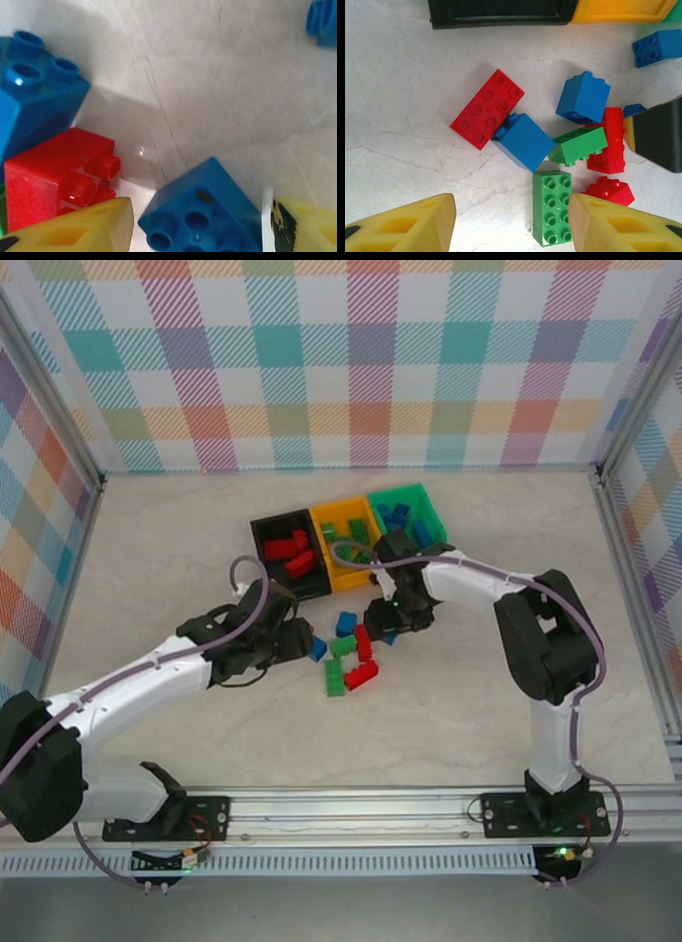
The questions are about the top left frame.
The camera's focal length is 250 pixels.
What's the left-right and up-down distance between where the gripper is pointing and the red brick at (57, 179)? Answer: Left: 44 mm and up: 23 mm
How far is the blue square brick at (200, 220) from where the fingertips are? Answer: Approx. 12 mm
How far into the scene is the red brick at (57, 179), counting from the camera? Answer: Approx. 74 mm
